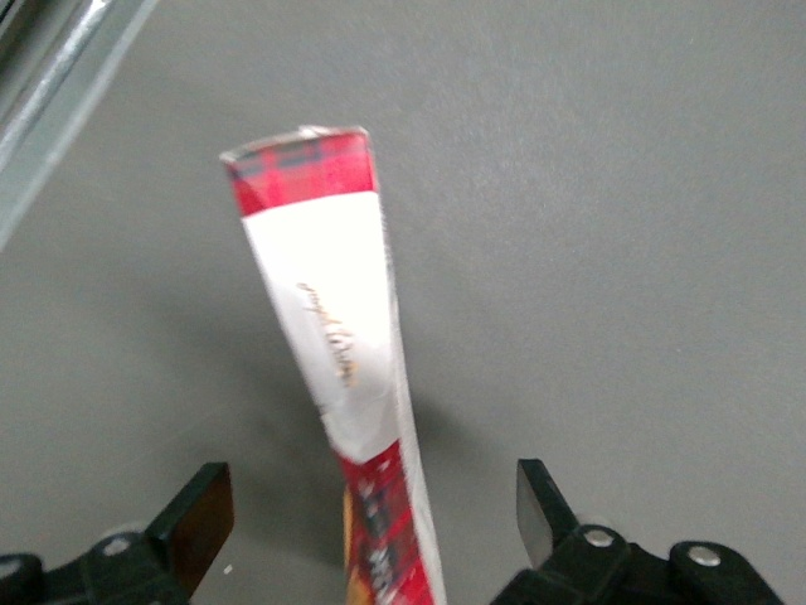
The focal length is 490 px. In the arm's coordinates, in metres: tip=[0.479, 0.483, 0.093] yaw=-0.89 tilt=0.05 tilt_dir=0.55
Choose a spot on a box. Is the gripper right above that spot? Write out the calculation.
Box: pixel (330, 352)
Where the gripper would land: (370, 465)
Offset right in the image ≈ -0.009 m
Offset up in the image ≈ 0.043 m
Image right, in the arm's axes = (cos(yaw), sin(yaw)) = (cos(-0.89), sin(-0.89)) = (0.629, -0.777)
Image up, in the arm's axes = (-sin(yaw), cos(yaw)) = (0.777, 0.629)
Move = offset right × image right + offset up × image up = -0.009 × (0.629, -0.777) + 0.043 × (0.777, 0.629) = (0.028, 0.034) m
New position = tip + move = (0.479, 0.483) + (0.028, 0.034) = (0.507, 0.517) m
Distance to move = √(0.028² + 0.034²) = 0.044 m
Lined up (within 0.02 m)? 0.044 ≥ 0.02, so no
